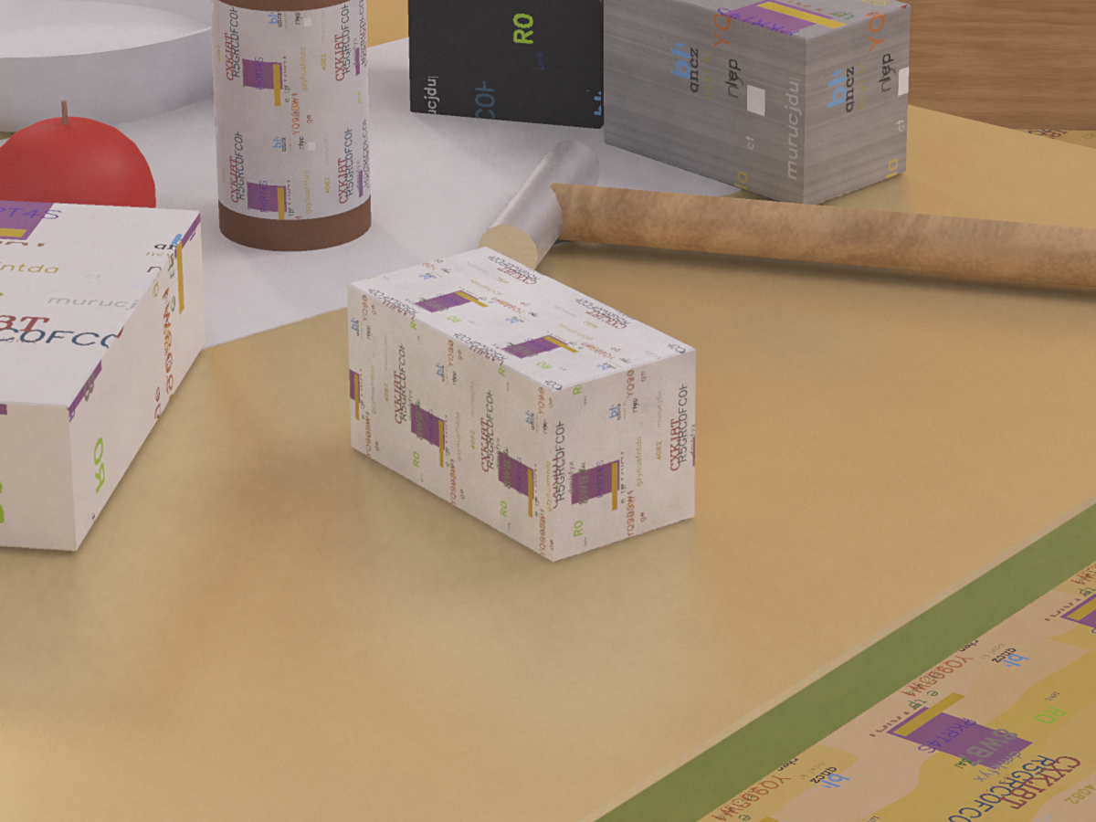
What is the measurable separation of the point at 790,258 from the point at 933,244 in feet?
0.213

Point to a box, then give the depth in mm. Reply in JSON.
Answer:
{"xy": [762, 90], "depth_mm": 1906}

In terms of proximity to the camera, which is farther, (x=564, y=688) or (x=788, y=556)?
(x=788, y=556)

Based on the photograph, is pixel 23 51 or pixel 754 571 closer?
pixel 754 571

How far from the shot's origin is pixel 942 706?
129.49 inches

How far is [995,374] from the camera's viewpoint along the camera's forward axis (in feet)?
5.692

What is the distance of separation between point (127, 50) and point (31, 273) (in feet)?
1.064

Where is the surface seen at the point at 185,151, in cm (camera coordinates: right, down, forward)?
(-16.9, -12.1, 198.7)

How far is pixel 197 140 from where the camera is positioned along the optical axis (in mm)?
2001

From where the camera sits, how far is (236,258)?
186.0cm

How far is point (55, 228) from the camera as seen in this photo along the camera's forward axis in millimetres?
1727

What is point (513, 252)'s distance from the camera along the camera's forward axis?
71.85 inches

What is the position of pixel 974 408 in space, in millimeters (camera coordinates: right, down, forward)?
(171, -1, 1703)

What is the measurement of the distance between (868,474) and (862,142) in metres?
0.316

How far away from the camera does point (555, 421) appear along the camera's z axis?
155.1 centimetres

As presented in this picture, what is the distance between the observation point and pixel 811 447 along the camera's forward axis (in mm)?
1669

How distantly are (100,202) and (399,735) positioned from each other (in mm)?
426

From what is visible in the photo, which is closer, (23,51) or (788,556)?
(788,556)
